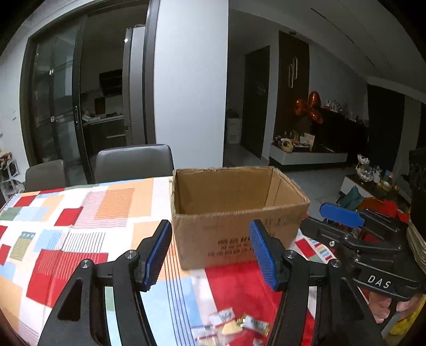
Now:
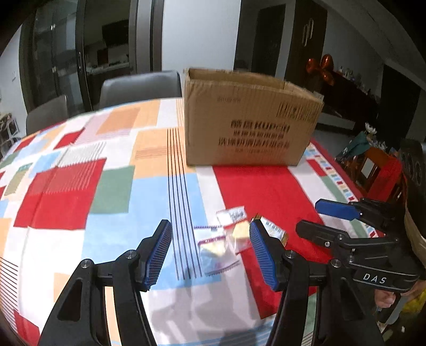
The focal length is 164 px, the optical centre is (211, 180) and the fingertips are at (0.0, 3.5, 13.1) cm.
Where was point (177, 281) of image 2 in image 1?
out of view
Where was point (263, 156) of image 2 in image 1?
[251, 256]
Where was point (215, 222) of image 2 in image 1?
[208, 322]
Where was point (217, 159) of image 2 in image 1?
[208, 264]
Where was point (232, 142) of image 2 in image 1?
[220, 254]
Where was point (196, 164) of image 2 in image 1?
[190, 268]
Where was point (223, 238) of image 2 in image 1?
[214, 335]
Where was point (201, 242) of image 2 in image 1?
[197, 338]
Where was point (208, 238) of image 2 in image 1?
[203, 335]
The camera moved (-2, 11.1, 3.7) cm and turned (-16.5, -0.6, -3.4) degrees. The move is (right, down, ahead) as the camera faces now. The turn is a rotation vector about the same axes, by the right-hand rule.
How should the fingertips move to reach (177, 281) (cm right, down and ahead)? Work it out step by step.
In image 1: out of view, so can't triangulate
Estimated depth ≈ 15.7 cm
Right of the camera ≈ -3.8 cm
Down from the camera ≈ 11.4 cm
Offset = (right, down, depth) - fingertips = (-3.8, 11.4, 15.7) - (0.0, 3.5, 13.1) = (-3.8, 7.9, 2.6) cm
Between the fingers? no
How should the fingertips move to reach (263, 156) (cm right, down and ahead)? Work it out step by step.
In image 1: (251, 256)
Lens distortion: too large to triangulate
Estimated depth ≈ 28.8 cm
Right of the camera ≈ 9.7 cm
Down from the camera ≈ -4.6 cm
Offset = (right, down, depth) - fingertips = (9.7, -4.6, 28.8) - (0.0, 3.5, 13.1) = (9.7, -8.1, 15.7) cm
Between the fingers? no
